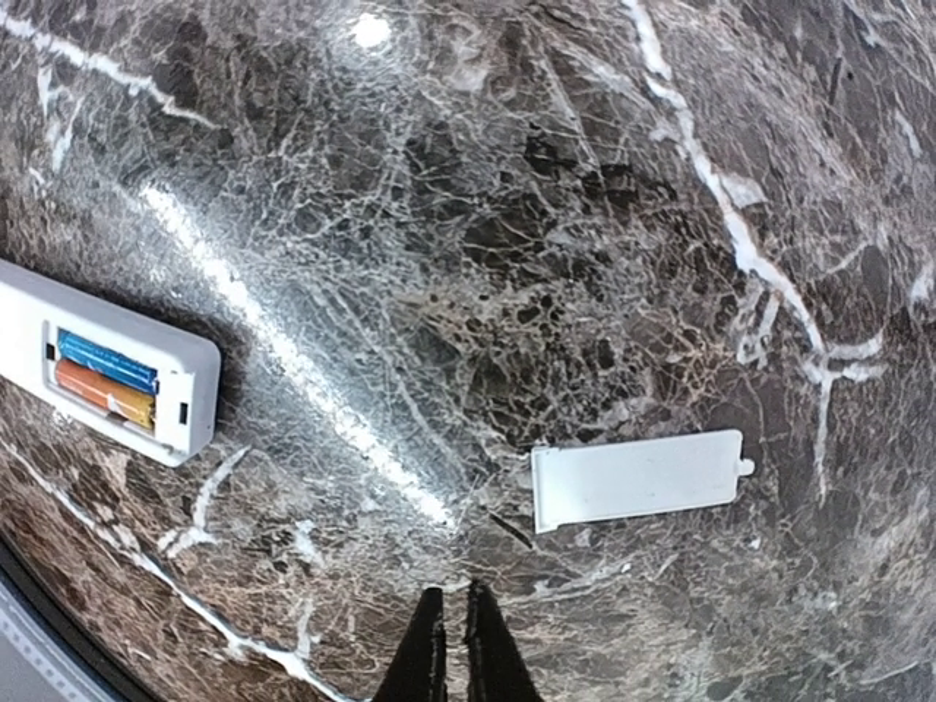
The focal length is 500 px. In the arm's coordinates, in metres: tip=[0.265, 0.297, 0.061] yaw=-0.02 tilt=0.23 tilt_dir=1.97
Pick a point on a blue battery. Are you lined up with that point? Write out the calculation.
Blue battery: pixel (138, 376)
Where the gripper would land: (472, 494)
Gap right in the picture ≈ -0.094 m
Gap up in the picture ≈ 0.037 m
Picture right, in the arm's axes = (cos(yaw), sin(yaw)) = (cos(-0.02), sin(-0.02)) = (1.000, -0.020)
Picture up, in the arm's axes = (-sin(yaw), cos(yaw)) = (0.020, 1.000)
Move = gap right * picture right + gap up * picture up = -0.094 * (1.000, -0.020) + 0.037 * (0.020, 1.000) = (-0.093, 0.039) m
Target = tip + move = (0.265, 0.297) + (-0.093, 0.039) = (0.172, 0.336) m
Length of the move = sqrt((-0.093)^2 + 0.039^2) = 0.101 m
Lined up (within 0.02 m)? 0.101 >= 0.02, so no
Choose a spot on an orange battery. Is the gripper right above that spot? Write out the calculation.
Orange battery: pixel (103, 391)
Where the gripper would land: (472, 494)
Gap right in the picture ≈ -0.110 m
Gap up in the picture ≈ 0.033 m
Picture right, in the arm's axes = (cos(yaw), sin(yaw)) = (cos(-0.02), sin(-0.02)) = (1.000, -0.020)
Picture up, in the arm's axes = (-sin(yaw), cos(yaw)) = (0.020, 1.000)
Move = gap right * picture right + gap up * picture up = -0.110 * (1.000, -0.020) + 0.033 * (0.020, 1.000) = (-0.109, 0.035) m
Target = tip + move = (0.265, 0.297) + (-0.109, 0.035) = (0.156, 0.332) m
Length of the move = sqrt((-0.109)^2 + 0.035^2) = 0.114 m
Lined up (within 0.02 m)? 0.114 >= 0.02, so no
